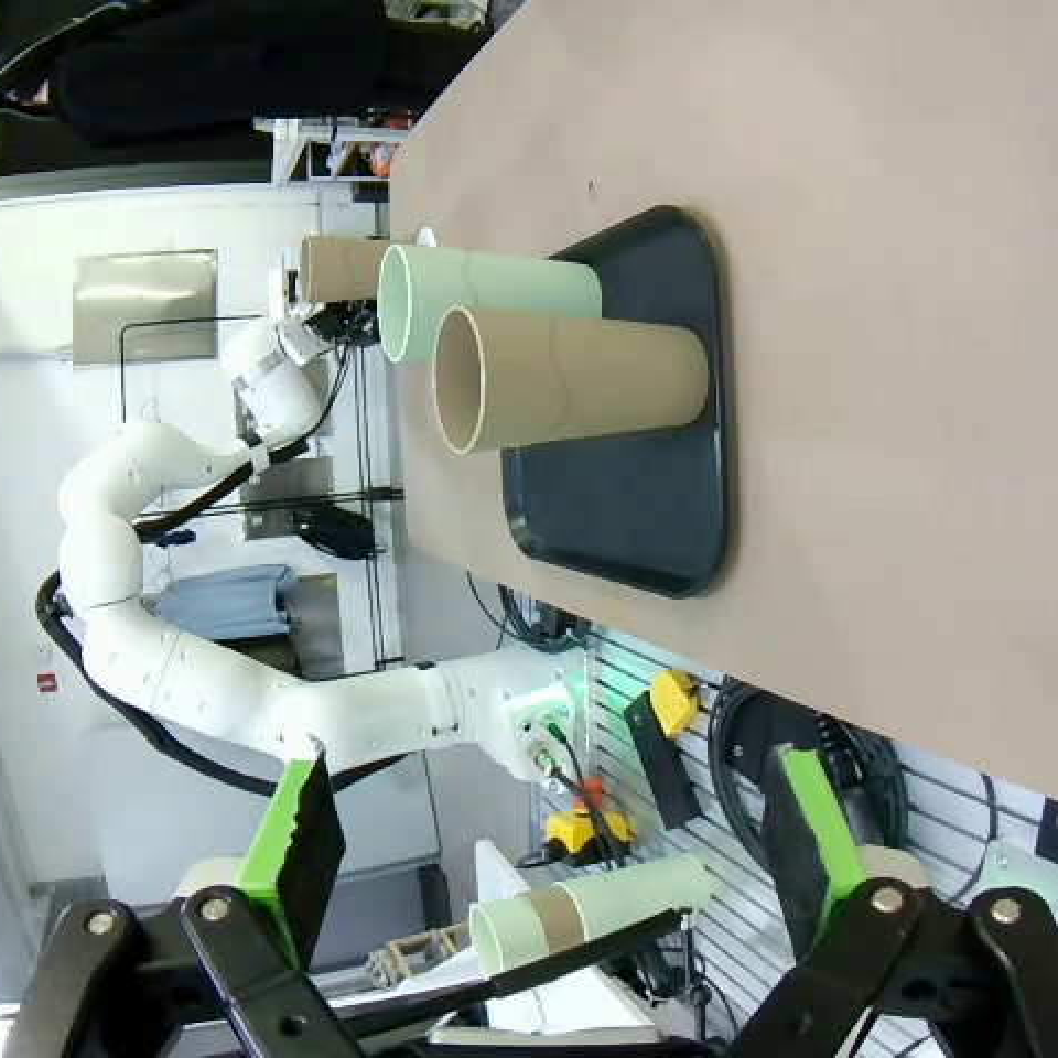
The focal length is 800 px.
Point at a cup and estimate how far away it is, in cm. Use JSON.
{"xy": [519, 375], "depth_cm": 42.4}
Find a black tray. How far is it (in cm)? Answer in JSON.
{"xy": [627, 508], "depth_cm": 60.2}
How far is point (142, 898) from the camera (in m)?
4.26
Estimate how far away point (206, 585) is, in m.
3.93
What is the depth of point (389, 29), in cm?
198.5
